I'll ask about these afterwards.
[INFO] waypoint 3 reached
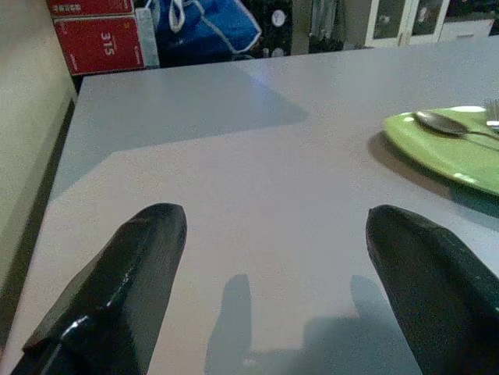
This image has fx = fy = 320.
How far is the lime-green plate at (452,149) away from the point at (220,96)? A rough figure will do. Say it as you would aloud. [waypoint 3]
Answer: Thirteen inches.
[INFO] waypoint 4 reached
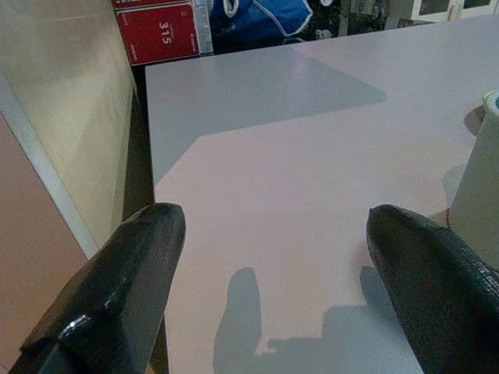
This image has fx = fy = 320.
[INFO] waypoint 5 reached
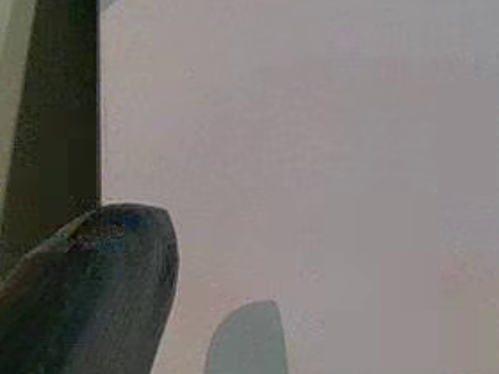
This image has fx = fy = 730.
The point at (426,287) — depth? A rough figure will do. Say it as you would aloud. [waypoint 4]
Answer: Three inches.
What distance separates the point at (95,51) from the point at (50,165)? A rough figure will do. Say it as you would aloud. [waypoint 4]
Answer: Ten inches.
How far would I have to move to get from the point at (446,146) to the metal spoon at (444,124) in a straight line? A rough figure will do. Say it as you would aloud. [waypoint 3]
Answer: Two inches.
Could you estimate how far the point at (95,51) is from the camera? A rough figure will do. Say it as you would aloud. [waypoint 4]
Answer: Fifteen inches.
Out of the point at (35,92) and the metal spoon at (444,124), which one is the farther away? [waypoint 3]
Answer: The point at (35,92).
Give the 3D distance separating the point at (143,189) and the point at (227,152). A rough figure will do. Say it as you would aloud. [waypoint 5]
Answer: One inch.
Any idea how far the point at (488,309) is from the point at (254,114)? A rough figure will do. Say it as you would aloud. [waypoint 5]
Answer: Four inches.
